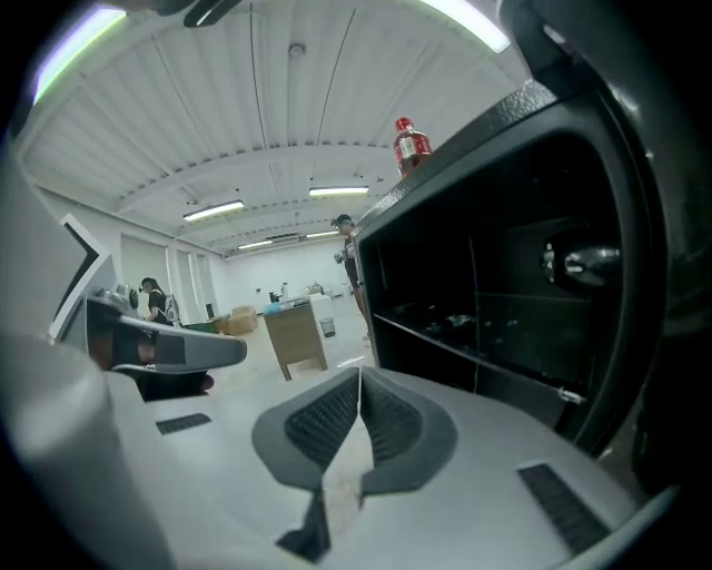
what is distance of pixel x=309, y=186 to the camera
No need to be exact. 273 cm
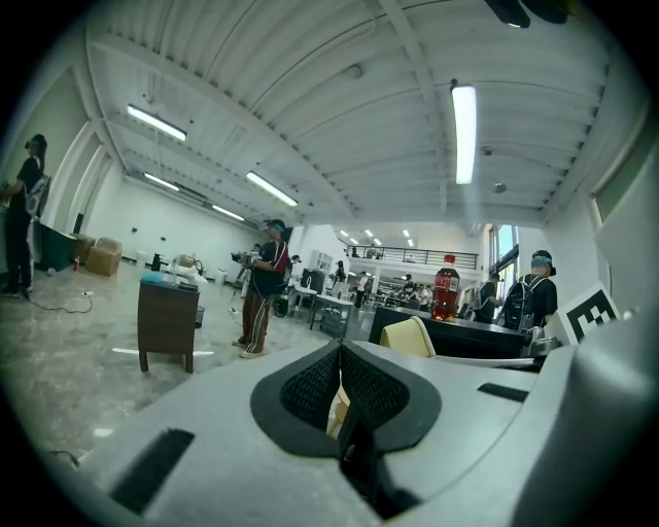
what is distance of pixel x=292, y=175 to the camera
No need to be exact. 237 cm
